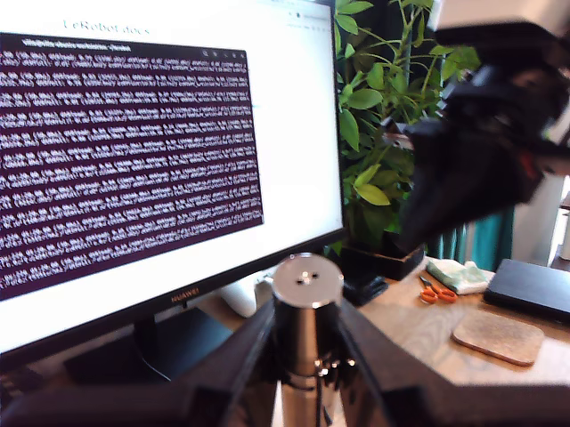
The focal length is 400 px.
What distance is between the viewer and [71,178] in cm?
34.6

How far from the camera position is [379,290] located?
2.206 feet

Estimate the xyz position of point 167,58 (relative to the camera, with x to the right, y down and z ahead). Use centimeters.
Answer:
(-12.5, -16.1, 39.7)

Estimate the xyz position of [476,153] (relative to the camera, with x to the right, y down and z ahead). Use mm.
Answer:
(112, -43, 252)

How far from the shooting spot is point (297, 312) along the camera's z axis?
92 millimetres

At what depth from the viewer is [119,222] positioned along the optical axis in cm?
37.8

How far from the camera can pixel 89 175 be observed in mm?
356

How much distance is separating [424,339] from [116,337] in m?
0.418

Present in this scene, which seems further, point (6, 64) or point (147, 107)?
point (147, 107)

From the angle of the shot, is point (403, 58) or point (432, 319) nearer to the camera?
point (432, 319)

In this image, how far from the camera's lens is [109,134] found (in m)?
0.365

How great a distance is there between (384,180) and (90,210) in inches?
17.43

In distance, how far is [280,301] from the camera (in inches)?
3.68

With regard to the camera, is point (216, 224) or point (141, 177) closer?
point (141, 177)

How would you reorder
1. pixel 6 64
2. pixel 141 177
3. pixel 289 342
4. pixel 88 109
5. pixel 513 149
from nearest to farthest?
pixel 289 342, pixel 513 149, pixel 6 64, pixel 88 109, pixel 141 177

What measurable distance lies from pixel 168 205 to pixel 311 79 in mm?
258

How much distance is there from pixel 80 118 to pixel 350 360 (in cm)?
34.1

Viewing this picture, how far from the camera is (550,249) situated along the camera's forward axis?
7.503 ft

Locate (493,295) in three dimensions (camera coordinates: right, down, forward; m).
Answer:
(0.308, 0.115, 0.629)

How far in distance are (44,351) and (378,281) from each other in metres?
0.485

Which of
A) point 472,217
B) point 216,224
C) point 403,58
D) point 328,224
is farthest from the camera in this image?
point 403,58

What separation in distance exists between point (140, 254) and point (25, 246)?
0.313 ft

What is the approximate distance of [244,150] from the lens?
1.536ft
